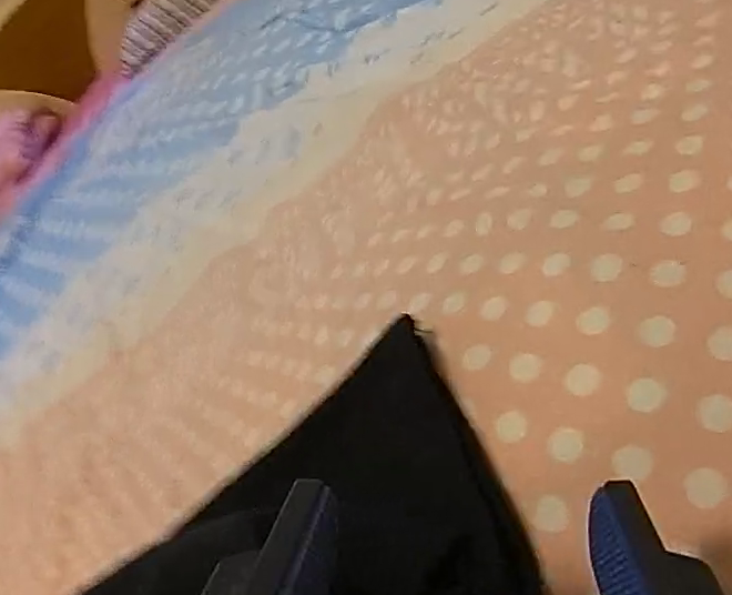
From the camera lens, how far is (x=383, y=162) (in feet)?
1.328

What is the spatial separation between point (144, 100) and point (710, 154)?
1.157 m

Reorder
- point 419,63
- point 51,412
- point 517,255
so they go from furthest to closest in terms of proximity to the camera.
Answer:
point 51,412 → point 419,63 → point 517,255

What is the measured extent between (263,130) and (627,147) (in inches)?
18.08

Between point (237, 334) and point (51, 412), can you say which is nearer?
point (237, 334)

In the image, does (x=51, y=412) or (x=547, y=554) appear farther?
(x=51, y=412)

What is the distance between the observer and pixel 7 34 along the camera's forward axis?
1702 millimetres

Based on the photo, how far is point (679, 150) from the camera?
0.219 metres

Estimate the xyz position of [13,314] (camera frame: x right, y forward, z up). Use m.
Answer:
(-0.520, 0.909, -0.021)

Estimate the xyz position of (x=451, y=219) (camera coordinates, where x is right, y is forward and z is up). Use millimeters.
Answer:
(36, 288, 33)

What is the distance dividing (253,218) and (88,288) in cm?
31.1

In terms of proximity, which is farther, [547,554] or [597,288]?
[597,288]

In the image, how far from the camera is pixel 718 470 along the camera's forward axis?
0.149 m

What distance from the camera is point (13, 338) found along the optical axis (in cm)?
83.8

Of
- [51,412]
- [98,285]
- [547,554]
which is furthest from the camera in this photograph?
[98,285]

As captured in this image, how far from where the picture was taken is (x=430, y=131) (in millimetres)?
377

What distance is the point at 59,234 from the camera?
3.267ft

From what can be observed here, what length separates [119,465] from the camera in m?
0.416

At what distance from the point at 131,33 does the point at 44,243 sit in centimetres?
79.8

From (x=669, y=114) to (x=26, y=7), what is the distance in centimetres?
196.8

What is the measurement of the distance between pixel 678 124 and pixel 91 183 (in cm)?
100.6

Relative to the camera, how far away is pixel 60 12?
5.591ft

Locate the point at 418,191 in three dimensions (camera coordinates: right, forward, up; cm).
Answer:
(2.6, 33.5, 5.2)
